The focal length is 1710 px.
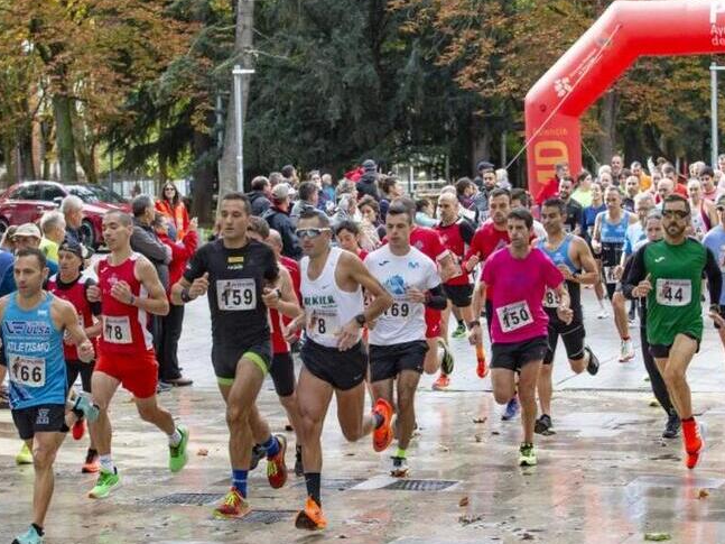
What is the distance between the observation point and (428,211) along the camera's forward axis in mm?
21356

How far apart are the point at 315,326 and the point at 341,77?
3380 centimetres

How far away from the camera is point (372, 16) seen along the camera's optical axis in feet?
148

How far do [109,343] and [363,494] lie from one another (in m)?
1.86

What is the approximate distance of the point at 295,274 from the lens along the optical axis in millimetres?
12776

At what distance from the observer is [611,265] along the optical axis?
21.2 meters

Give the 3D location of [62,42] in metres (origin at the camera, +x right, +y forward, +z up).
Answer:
(-8.31, 47.48, 6.36)

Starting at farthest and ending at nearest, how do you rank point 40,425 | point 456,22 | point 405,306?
point 456,22 → point 405,306 → point 40,425

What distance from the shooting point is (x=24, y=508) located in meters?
10.6

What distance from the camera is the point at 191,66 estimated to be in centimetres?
4419

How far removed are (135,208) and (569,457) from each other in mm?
5814

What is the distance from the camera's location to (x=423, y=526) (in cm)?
955

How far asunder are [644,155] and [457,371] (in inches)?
1350

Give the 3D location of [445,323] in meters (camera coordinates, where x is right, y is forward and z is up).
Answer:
(0.77, 15.86, -0.48)

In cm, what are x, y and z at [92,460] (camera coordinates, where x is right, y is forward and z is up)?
(-186, 1178, -130)

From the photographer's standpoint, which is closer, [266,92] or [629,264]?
[629,264]

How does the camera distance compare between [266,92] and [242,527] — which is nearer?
[242,527]

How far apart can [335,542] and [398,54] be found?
121 ft

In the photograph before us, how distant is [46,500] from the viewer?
9191 millimetres

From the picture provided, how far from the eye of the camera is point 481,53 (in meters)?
42.5

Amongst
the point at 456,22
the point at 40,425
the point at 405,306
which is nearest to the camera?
the point at 40,425

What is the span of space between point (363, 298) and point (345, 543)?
1.87 metres
